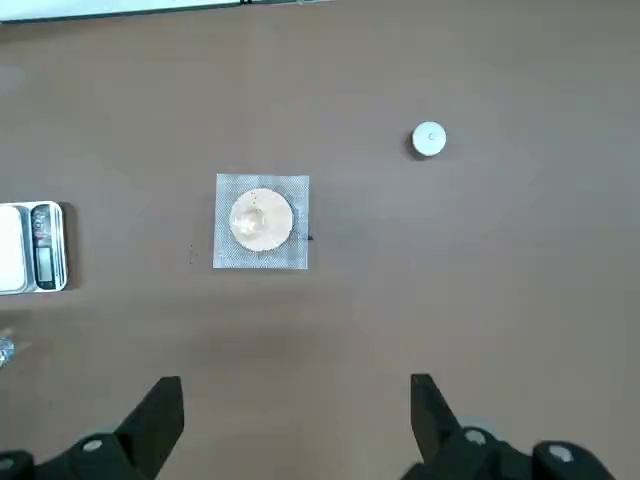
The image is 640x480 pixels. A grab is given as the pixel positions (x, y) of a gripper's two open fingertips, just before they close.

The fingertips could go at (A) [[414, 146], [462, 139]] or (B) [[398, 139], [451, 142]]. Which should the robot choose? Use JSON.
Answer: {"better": "B", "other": "finger_hits_object"}

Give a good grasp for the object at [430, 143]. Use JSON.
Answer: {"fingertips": [[410, 126], [440, 158]]}

